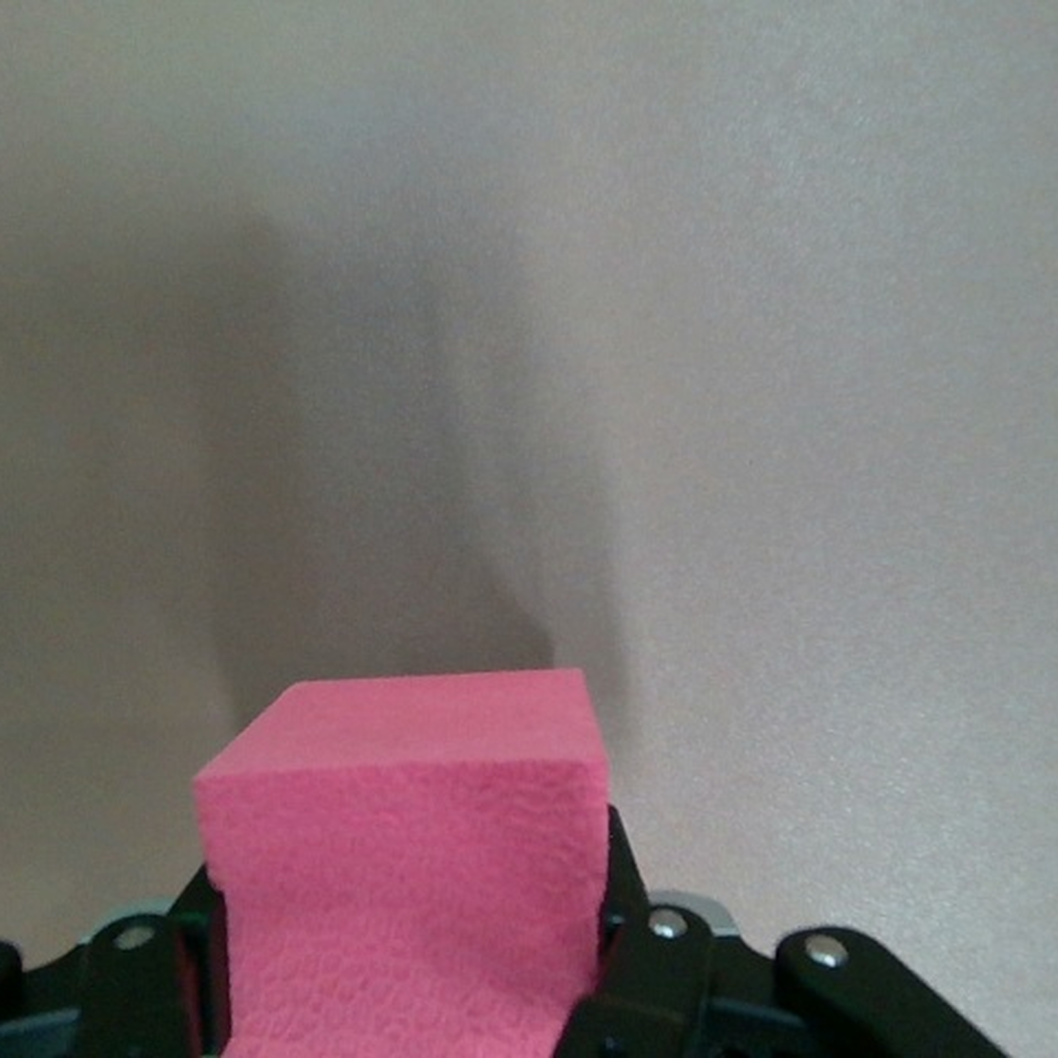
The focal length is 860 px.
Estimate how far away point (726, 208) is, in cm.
19.7
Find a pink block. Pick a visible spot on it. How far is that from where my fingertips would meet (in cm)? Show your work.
Where the fingertips would meet: at (429, 843), depth ~ 16.4 cm
Pink block: at (404, 832), depth ~ 11.8 cm
Forward = object depth - fingertip depth = 11.8 - 16.4 = -4.6 cm
Right of the fingertips ~ 0.0 cm
Down from the fingertips ~ -1.8 cm
Total distance = sqrt(forward**2 + right**2 + down**2) = sqrt((-4.6)**2 + 0.0**2 + (-1.8)**2) = 4.9 cm
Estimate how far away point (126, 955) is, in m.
0.109
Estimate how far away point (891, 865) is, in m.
0.188
